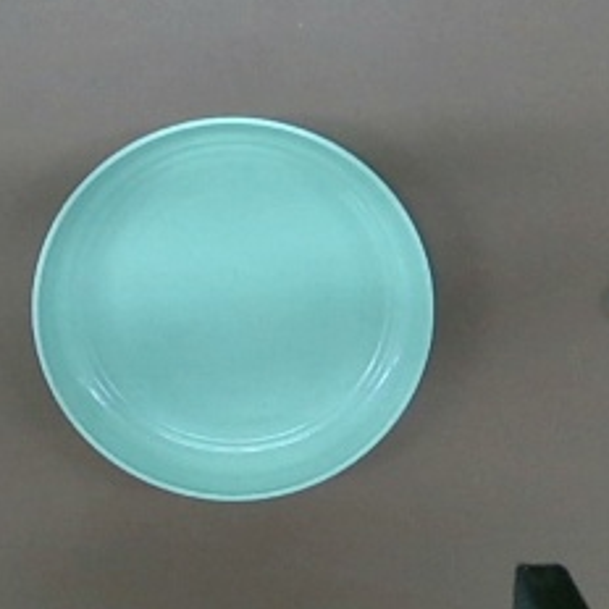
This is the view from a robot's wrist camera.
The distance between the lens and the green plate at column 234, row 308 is 52 cm.
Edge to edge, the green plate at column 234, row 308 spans 20 cm.
